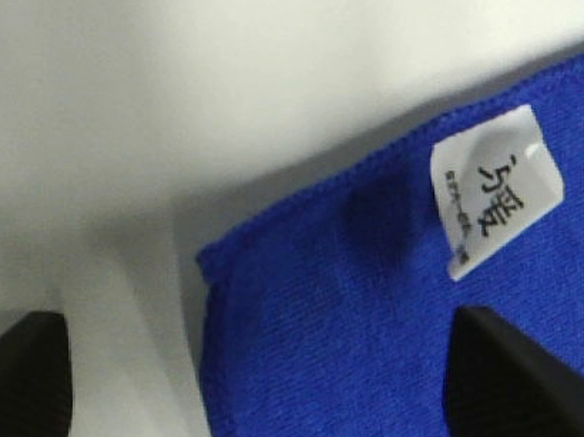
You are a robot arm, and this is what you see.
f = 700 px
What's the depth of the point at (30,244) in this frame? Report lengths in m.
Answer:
Its depth is about 0.117 m.
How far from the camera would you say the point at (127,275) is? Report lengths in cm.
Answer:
I'd say 12.5 cm.
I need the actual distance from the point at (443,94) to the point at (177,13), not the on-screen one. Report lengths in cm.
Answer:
The distance is about 5.8 cm.
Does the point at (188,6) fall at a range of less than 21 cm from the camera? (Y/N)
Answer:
Y
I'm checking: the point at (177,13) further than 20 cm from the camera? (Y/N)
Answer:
N
